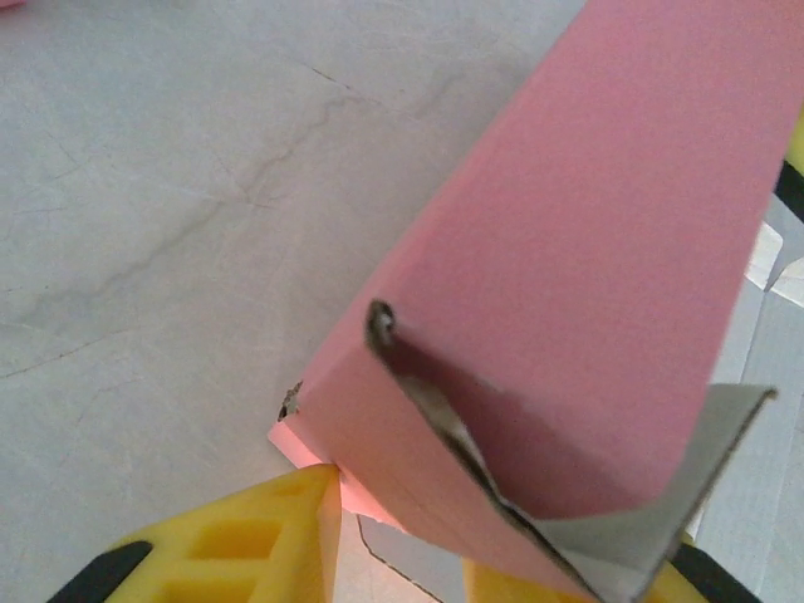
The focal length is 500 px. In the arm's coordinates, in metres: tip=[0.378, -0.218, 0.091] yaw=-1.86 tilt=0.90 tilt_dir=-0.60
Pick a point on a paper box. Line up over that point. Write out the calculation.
Paper box: at (506, 407)
Where the gripper would land: (399, 489)
Gap right in the picture ≈ -0.004 m
Gap up in the picture ≈ 0.008 m
Picture right, in the arm's axes = (cos(yaw), sin(yaw)) = (cos(-1.86), sin(-1.86)) = (-0.285, -0.958)
Picture up, in the arm's axes = (-sin(yaw), cos(yaw)) = (0.958, -0.285)
Move = gap right · picture right + gap up · picture up = -0.004 · (-0.285, -0.958) + 0.008 · (0.958, -0.285) = (0.009, 0.002) m
Goal = tip + move = (0.378, -0.218) + (0.009, 0.002) = (0.387, -0.216) m
Distance to move = √(0.009² + 0.002²) = 0.009 m
Lined up before the move (within 0.02 m)? 0.009 < 0.02, so yes
